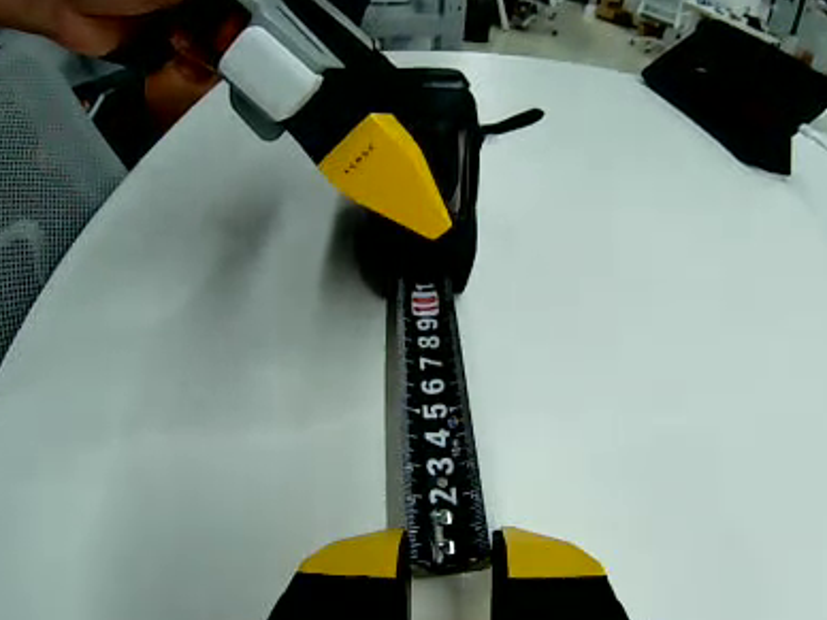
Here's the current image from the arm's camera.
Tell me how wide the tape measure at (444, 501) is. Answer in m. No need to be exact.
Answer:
About 0.02 m.
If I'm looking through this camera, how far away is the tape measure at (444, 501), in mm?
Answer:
Approximately 116 mm.
